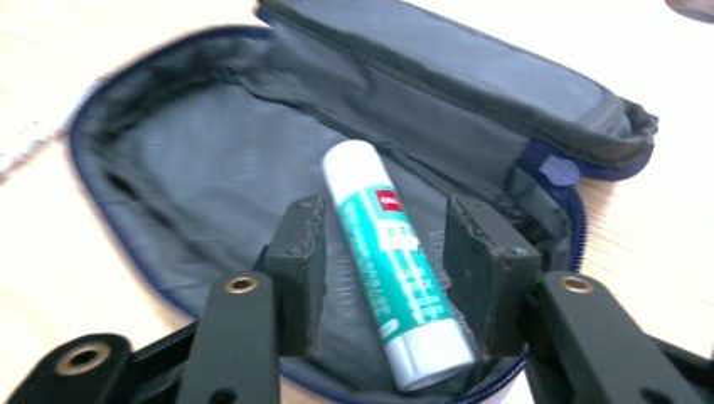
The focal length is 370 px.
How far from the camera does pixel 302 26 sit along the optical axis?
189 millimetres

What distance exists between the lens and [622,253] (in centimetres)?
15.6

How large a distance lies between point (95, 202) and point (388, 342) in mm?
126

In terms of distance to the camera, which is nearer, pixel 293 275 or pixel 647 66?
pixel 293 275

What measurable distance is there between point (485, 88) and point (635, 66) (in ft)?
0.479

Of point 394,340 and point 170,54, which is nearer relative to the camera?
point 394,340

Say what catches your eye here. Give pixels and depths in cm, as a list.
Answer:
- opened pencil case (192, 160): 18.4 cm
- glue stick (396, 280): 11.1 cm

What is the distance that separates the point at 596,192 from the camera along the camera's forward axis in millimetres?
172

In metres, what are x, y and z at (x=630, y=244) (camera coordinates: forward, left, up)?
(0.158, -0.119, -0.019)

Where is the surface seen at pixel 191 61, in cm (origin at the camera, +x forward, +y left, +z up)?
(19.8, 9.0, 7.6)

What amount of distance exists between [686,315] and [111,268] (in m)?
0.244

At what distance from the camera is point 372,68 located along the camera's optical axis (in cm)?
17.0

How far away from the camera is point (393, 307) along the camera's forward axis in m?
0.117

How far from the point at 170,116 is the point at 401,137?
0.125 meters

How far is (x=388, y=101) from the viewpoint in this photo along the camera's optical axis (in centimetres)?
17.5

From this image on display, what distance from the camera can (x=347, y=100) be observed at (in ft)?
0.626

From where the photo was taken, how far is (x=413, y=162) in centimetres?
17.6

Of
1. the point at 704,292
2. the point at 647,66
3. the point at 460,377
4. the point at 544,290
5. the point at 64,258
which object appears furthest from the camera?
the point at 647,66
